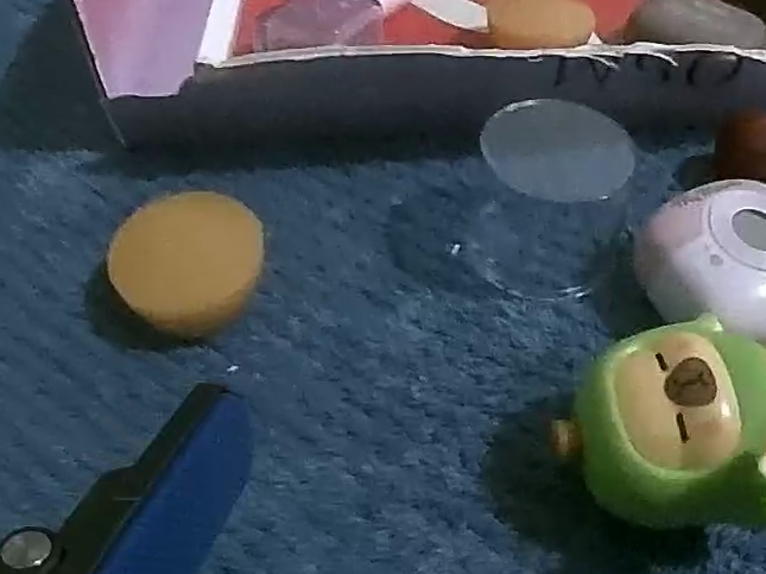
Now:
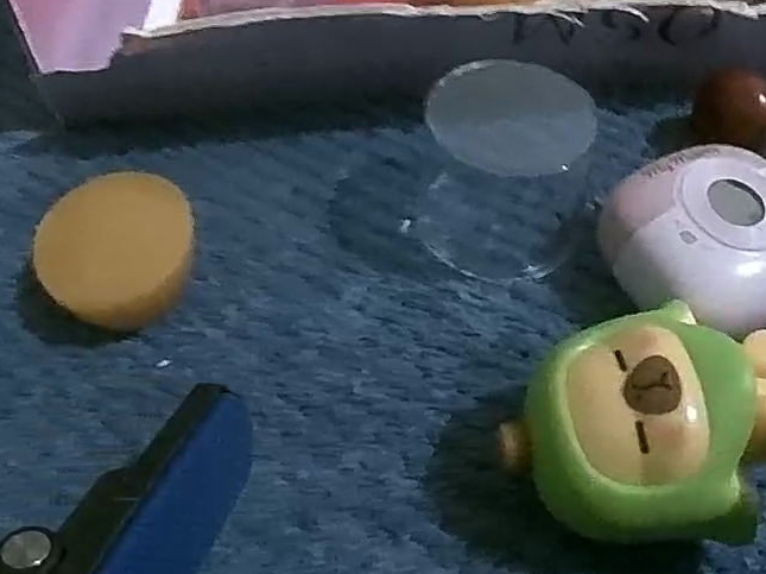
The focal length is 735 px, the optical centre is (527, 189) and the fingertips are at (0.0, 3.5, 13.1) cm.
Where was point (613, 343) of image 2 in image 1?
[654, 348]
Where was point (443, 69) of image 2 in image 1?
[496, 106]
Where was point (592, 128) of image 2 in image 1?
[629, 162]
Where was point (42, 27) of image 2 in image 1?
[105, 54]
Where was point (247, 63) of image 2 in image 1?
[304, 96]
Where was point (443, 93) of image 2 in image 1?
[496, 127]
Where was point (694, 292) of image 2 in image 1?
[721, 309]
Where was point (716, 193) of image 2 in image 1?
[740, 221]
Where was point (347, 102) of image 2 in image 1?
[397, 135]
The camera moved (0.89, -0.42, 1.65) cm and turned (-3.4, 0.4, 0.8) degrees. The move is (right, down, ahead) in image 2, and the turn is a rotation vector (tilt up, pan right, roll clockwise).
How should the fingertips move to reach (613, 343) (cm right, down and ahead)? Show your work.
Same point in image 1: (654, 348)
Lens distortion: small
Without the rotation = (654, 348) rotated by (3.4, -0.4, -0.8) degrees = (649, 301)
Parallax in y = 301 - 343 = -42 px
Pixels from centre = 301 - 189 = 112 px
Depth = (focal length · move down - pixels from centre · move ahead) / parallax = (735 · (-0.42) - 112 · 1.65) / (-42) = (-308.7 - 184.8) / (-42) = -493.5 / (-42) = 11.8 cm
Right of the camera = (x - centre x) · depth / focal length = (613 - 527) · 11.8 / 735 = 1.4 cm
Down from the camera = (y - centre y) · depth / focal length = (343 - 189) · 11.8 / 735 = 2.5 cm
Offset = (right, down, depth) - fingertips = (1.4, 2.5, 11.8) - (0.0, 3.5, 13.1) = (1.4, -1.0, -1.3) cm
Between the fingers? maybe
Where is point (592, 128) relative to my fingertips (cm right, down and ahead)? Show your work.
Same point in image 1: (629, 162)
Lens distortion: small
Without the rotation = (629, 162) rotated by (3.4, -0.4, -0.8) degrees = (623, 117)
Parallax in x = 623 - 592 = 31 px
Pixels from centre = 623 - 527 = 96 px
Depth = (focal length · move right - pixels from centre · move ahead) / parallax = (735 · 0.89 - 96 · 1.65) / 31 = (654.15 - 158.4) / 31 = 495.75 / 31 = 16.0 cm
Right of the camera = (x - centre x) · depth / focal length = (592 - 527) · 16.0 / 735 = 1.4 cm
Down from the camera = (y - centre y) · depth / focal length = (128 - 189) · 16.0 / 735 = -1.3 cm
Offset = (right, down, depth) - fingertips = (1.4, -1.3, 16.0) - (0.0, 3.5, 13.1) = (1.4, -4.8, 2.9) cm
Between the fingers? no
